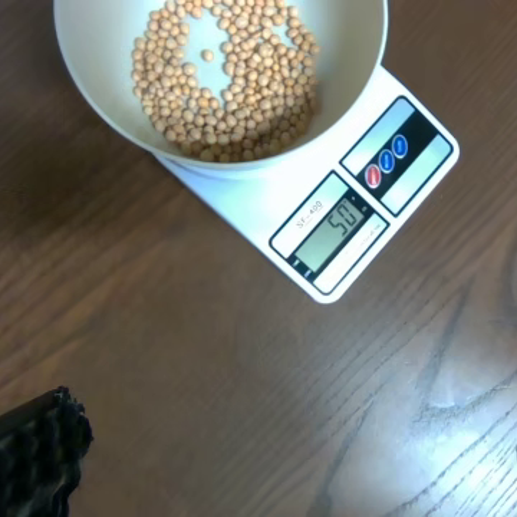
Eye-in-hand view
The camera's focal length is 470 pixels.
Q1. Tell me the sideways distance I'd have to cover to line up with the white bowl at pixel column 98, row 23.
A1. Left: 113 mm

Q2. How far should the end effector advance along its axis to be level with the white bowl?
A2. 210 mm

Q3. Range to the scale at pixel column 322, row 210?
A3. 314 mm

Q4. Would the tool's pointing direction hit within 20 mm of the scale?
A4. No

